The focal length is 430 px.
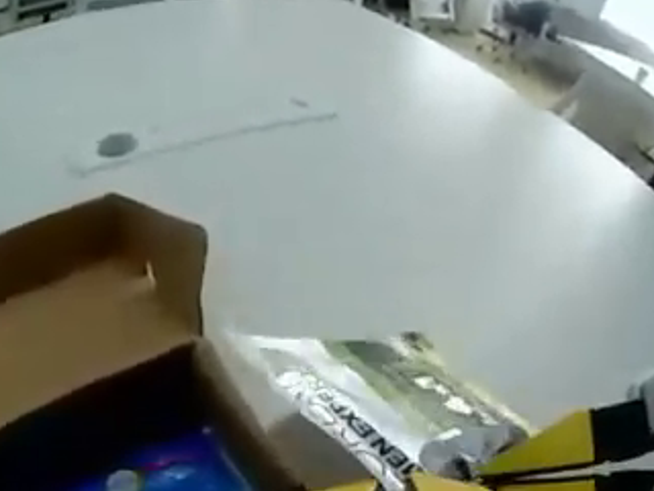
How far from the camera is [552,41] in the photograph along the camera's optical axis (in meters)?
3.477

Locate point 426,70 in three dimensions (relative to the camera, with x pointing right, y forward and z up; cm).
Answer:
(15.7, 67.4, 29.5)

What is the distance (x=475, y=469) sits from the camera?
5.55 inches

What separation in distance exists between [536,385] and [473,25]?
4503 mm

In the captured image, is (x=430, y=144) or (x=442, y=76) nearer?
(x=430, y=144)

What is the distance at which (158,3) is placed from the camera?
2.526 ft

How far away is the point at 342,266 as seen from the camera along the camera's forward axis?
30.9 cm

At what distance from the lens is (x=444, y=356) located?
0.265 metres

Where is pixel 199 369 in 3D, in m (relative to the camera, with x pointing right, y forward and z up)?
(-0.045, 0.142, -0.041)

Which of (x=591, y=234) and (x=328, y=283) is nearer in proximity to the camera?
(x=328, y=283)

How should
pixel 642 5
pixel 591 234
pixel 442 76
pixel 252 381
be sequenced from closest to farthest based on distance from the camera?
pixel 252 381 < pixel 591 234 < pixel 442 76 < pixel 642 5

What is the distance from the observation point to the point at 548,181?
0.474 meters

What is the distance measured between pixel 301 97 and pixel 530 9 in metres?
4.264

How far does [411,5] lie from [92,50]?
2728mm

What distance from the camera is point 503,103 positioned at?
644mm

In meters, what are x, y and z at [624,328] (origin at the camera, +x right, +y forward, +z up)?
(0.261, 0.313, -0.068)

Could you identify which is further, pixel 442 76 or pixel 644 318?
pixel 442 76

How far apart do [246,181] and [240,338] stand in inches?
6.13

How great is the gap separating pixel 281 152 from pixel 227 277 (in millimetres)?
163

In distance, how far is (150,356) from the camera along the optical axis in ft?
0.447

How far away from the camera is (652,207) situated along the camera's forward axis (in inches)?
20.15

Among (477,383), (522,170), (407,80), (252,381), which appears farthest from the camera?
(407,80)

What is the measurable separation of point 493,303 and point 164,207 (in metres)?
0.263
